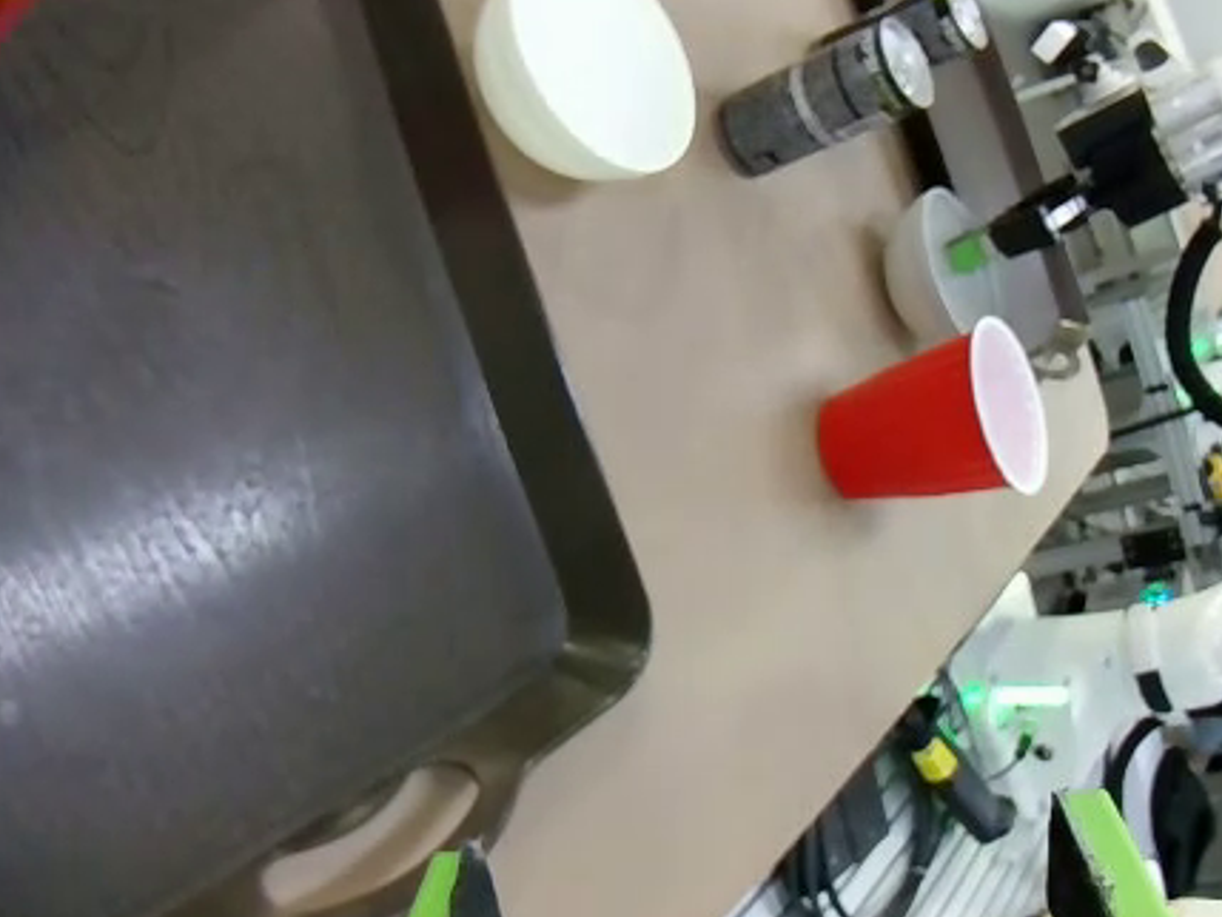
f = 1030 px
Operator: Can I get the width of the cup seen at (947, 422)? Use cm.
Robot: ~7.6 centimetres
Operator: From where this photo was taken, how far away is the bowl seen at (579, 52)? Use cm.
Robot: ~39.9 centimetres
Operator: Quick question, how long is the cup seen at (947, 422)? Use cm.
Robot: ~12.7 centimetres
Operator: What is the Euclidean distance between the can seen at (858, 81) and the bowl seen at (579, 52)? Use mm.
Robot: ~173 millimetres
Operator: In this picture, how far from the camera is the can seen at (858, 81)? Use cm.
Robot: ~51.1 centimetres
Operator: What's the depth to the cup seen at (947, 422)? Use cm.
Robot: ~52.0 centimetres
